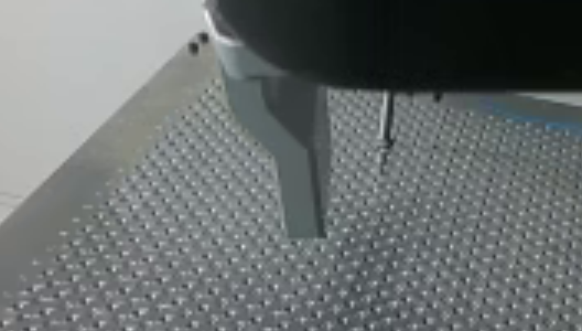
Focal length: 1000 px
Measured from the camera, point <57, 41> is 177.9 centimetres away.
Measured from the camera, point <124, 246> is 79.8 centimetres away.
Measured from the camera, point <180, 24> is 168.3 centimetres away.
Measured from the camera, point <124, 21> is 171.5 centimetres away.
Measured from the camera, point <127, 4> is 169.4 centimetres away.
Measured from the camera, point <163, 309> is 73.9 centimetres away.
